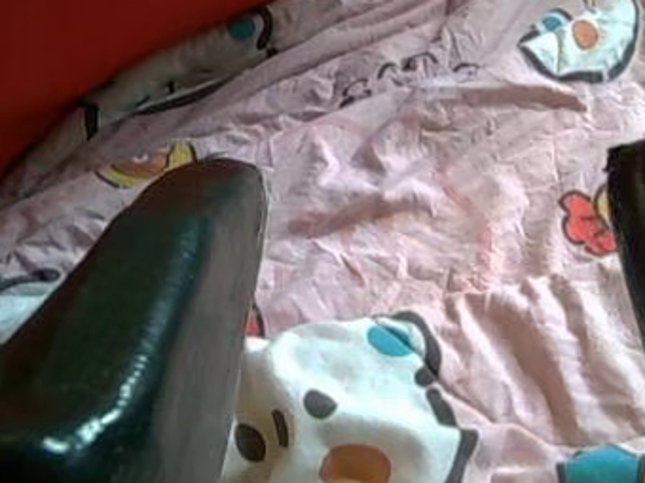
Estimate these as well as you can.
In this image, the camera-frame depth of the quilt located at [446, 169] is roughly 55.7 centimetres.
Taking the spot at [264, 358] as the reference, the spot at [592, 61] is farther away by 21.1 centimetres.
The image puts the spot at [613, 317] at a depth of 42.9 centimetres.
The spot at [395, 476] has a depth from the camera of 35.8 centimetres.
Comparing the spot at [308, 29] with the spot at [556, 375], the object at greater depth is the spot at [308, 29].
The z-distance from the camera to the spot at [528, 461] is 37.2 centimetres.
